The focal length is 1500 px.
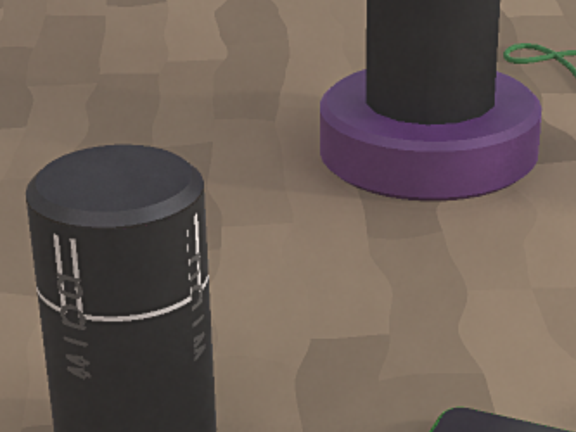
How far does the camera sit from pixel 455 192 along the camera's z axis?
80.2 centimetres

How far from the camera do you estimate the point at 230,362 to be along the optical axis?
66.7cm

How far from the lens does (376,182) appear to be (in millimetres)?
809

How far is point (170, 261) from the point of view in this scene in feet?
1.784

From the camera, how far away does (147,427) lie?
0.569 meters

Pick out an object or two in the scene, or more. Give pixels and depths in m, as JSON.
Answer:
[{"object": "can", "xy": [125, 311], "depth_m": 0.545}]

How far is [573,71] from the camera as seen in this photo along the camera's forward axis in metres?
0.962

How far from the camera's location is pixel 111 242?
0.531m

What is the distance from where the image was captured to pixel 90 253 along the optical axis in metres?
0.534
